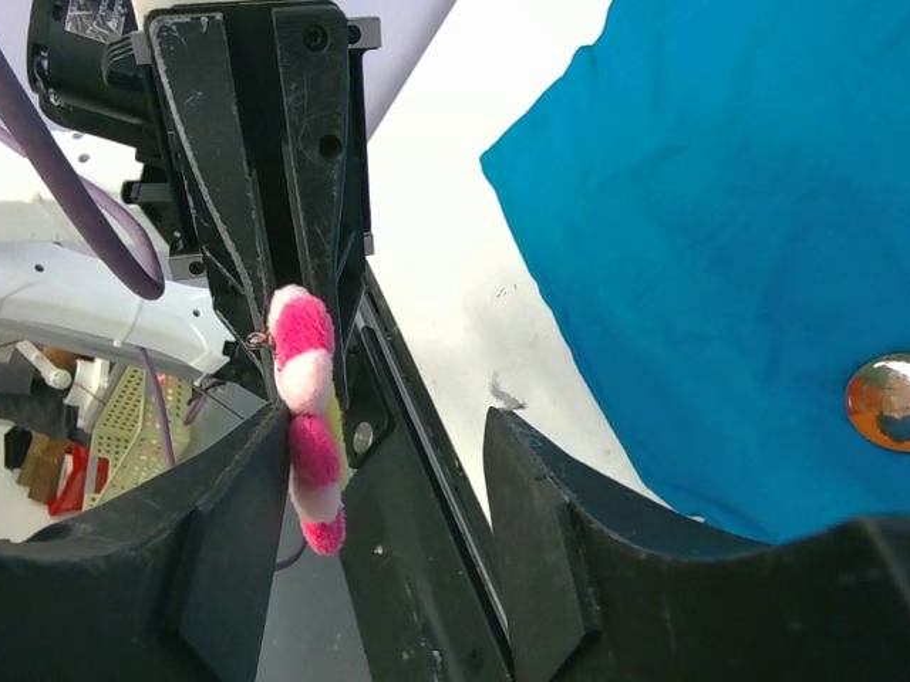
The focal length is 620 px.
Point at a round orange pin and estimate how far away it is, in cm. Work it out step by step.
Pixel: (907, 391)
Edge pixels: (909, 354), (909, 452)
Span in the image = 452 − 354 = 98 px
Real span ≈ 4.3 cm
Depth = focal length × real span ÷ span in the image = 620 × 4.3 ÷ 98 = 27.2 cm
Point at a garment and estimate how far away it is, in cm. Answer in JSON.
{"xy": [748, 171], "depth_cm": 35.9}
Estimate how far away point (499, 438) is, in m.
0.12
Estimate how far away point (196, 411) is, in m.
0.97
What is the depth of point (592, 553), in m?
0.07
